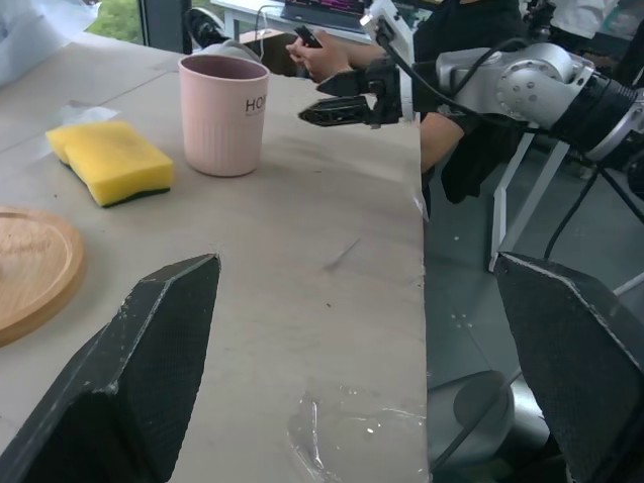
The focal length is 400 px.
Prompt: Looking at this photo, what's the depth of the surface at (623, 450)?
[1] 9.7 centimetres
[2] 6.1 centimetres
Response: [2]

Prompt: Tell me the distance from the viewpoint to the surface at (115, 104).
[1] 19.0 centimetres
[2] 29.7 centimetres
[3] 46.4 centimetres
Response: [3]

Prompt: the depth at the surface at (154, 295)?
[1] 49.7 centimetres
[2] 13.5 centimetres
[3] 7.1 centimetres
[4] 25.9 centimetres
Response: [3]

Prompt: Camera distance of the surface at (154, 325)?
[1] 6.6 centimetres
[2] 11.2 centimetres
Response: [1]

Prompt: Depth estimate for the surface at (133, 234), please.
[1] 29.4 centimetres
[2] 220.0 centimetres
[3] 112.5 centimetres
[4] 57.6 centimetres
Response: [1]

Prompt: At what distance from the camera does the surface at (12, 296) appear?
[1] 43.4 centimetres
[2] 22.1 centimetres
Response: [2]

